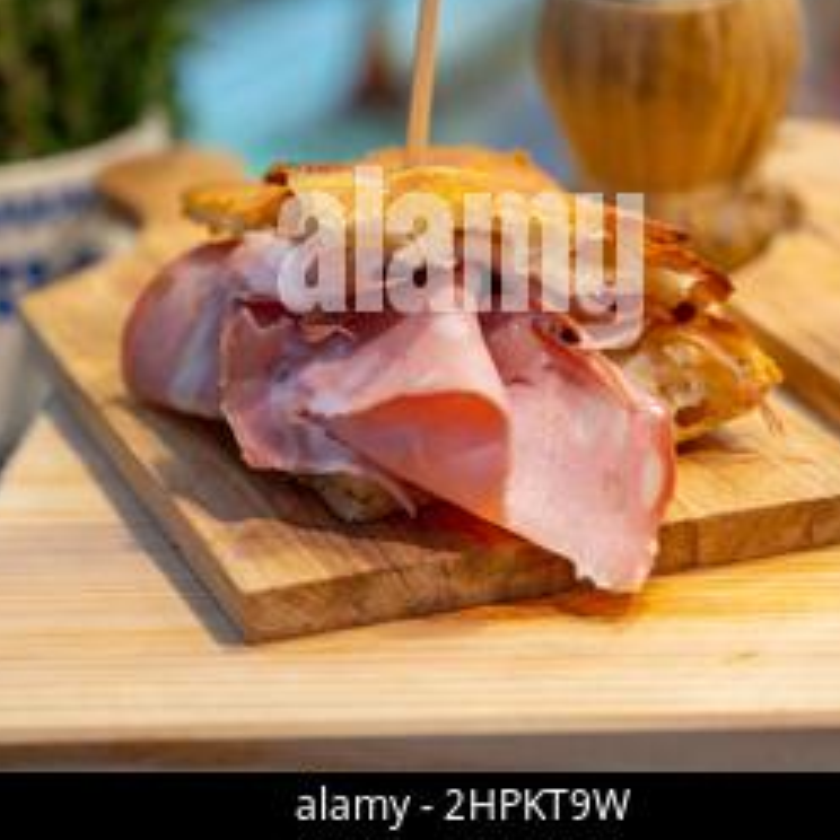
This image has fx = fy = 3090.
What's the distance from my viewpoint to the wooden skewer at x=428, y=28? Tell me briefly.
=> The depth is 26.1 inches.
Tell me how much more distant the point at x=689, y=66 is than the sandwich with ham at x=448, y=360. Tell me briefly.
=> 5.3 inches behind.
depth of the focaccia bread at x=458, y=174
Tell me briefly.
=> Looks like 25.3 inches.
